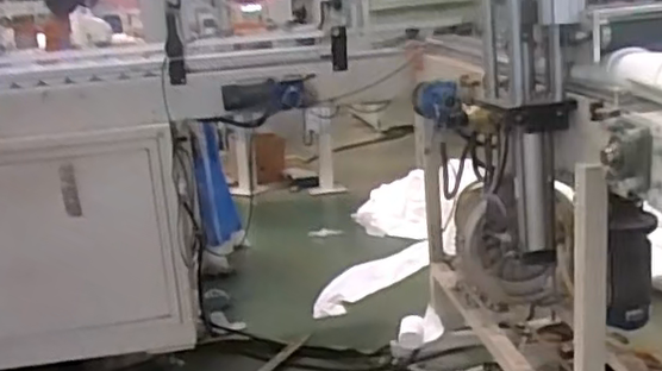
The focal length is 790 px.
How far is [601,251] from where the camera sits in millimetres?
1267

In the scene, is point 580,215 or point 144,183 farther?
point 144,183

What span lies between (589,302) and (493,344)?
1.732 feet

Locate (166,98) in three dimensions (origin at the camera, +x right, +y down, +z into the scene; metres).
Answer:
(-0.553, -0.293, 2.653)

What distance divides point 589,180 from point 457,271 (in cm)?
104.2

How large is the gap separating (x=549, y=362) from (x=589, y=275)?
0.94 m

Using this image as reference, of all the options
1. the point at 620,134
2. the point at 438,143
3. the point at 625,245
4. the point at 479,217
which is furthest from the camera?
the point at 438,143

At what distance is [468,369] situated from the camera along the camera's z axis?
8.114 ft

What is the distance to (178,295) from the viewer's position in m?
2.63

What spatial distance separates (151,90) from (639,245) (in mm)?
1689

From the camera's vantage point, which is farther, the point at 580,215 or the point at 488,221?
the point at 488,221

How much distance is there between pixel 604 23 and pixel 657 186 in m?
0.35

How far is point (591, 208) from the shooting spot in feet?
4.10

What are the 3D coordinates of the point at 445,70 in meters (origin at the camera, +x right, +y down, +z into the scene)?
(0.333, -0.332, 2.286)

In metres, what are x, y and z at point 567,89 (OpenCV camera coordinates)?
(0.407, -0.165, 1.357)

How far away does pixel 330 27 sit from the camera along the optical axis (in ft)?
8.59

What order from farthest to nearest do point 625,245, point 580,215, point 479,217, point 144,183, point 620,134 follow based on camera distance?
point 144,183 > point 479,217 > point 625,245 > point 580,215 > point 620,134

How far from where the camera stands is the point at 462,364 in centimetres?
249.5

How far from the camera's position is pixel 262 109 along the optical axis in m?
2.64

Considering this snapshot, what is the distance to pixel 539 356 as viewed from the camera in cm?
219.3

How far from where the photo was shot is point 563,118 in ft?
4.51

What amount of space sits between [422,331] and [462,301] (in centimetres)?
36.3
